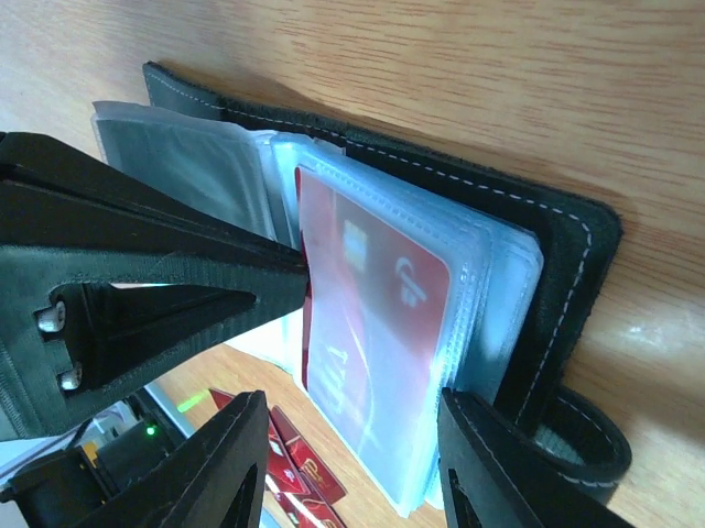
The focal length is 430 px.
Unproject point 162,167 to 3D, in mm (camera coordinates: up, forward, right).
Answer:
(28, 131, -57)

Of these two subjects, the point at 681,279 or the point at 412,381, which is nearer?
the point at 681,279

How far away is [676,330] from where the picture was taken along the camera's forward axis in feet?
0.228

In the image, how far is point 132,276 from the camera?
9.7cm

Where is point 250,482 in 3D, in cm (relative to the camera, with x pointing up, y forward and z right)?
(-4.4, 8.6, -2.0)

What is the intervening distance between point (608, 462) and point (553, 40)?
0.074 m

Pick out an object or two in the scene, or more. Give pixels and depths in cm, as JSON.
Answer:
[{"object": "red card", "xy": [375, 308], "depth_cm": 10.2}]

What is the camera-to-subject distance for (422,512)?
0.157 metres

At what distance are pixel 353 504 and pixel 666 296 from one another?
0.179 meters

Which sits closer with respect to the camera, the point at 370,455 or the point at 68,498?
the point at 370,455

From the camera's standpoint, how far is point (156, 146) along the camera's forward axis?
0.128m

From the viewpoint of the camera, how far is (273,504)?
0.304m

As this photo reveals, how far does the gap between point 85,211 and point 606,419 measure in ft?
0.385

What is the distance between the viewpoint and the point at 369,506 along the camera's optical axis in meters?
0.190

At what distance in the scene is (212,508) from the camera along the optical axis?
0.065 m

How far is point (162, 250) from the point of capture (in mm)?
99

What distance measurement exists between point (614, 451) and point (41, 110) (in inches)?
13.91

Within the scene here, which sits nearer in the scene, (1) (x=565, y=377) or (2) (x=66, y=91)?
(1) (x=565, y=377)
